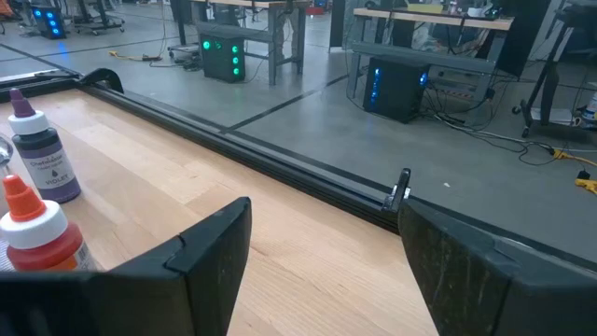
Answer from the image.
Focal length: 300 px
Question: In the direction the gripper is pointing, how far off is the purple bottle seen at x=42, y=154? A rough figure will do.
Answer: The fingertips would come level with the purple bottle seen at x=42, y=154 after a forward move of 182 mm.

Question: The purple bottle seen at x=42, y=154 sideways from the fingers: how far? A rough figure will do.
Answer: The sideways correction needed to align the end effector with the purple bottle seen at x=42, y=154 is 263 mm to the left.

